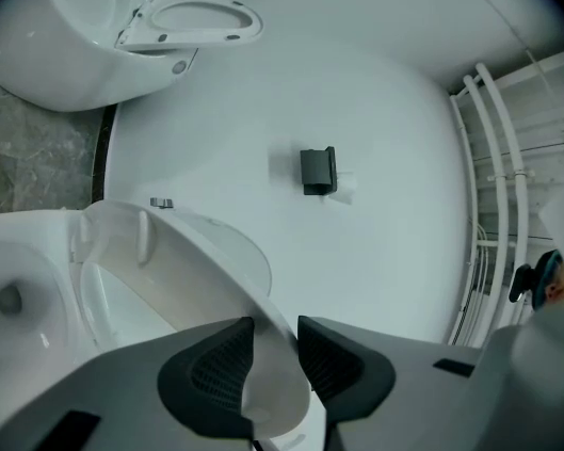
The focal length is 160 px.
> Give the 3D distance separating the point at <402, 286> and the point at <196, 172>. Report lengths in cm.
120.2
> Depth to the point at <196, 172>, please. Report lengths in cm.
58.6
> Estimate the camera's range to the point at <305, 145>. Report lengths in cm.
66.2
> Can you tell how far the point at <248, 253> is from the camera, in cm?
36.8
> What's the camera depth reading for the point at <402, 286>, in cm?
78.4
